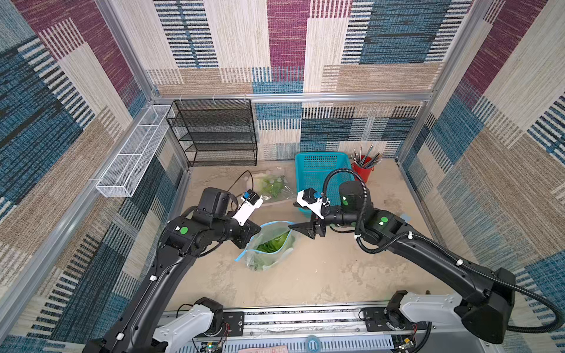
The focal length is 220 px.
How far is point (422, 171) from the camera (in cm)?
107.8
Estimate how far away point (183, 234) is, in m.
0.443
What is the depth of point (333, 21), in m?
0.753
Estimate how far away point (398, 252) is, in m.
0.497
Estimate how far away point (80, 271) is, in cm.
62.0
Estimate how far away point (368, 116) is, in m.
1.067
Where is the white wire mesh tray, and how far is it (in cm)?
(123, 177), 71.7 cm
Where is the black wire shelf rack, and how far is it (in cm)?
(207, 130), 110.9 cm
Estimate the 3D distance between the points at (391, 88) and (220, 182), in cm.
90.5
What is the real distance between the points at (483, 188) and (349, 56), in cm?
65.6
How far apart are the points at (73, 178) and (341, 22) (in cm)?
93.9
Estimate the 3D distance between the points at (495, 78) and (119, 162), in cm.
121.4
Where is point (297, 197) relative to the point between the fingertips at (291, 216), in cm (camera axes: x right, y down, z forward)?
1.3, -6.1, -8.9
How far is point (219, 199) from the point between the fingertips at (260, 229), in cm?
21.1
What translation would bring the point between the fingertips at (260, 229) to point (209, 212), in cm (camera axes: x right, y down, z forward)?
-9.2, -7.8, -18.4
